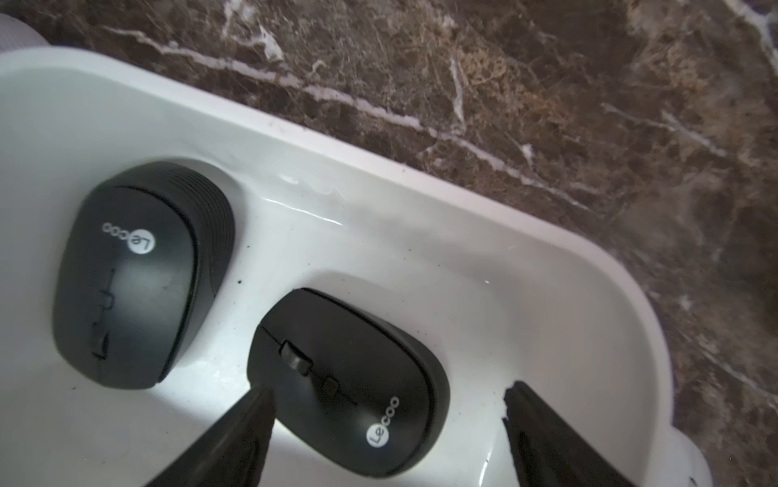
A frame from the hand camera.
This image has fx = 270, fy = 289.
What is the real-world size of the matte black plastic mouse seen at <358, 381> at its longest? Answer: It's 9.0 cm long.
How much distance separates the camera from the matte black plastic mouse seen at <358, 381>? Answer: 11.8 cm from the camera.
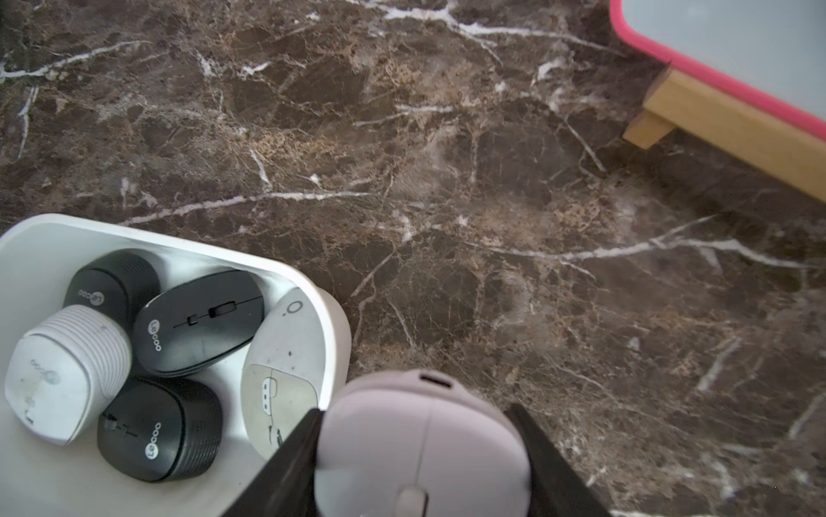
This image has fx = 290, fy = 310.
How much distance separates the camera from the black mice seen at <199, 320>? Answer: 20.1 cm from the camera.
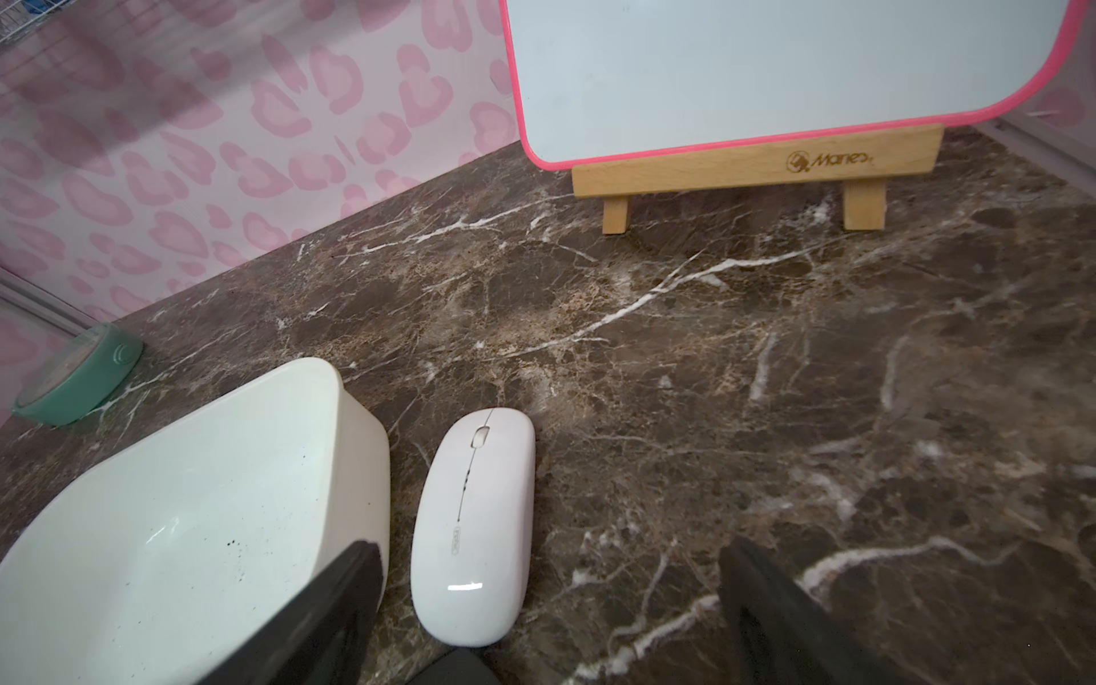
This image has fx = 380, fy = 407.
How much distance separates the camera from the mouse? Answer: 18.1 cm from the camera.
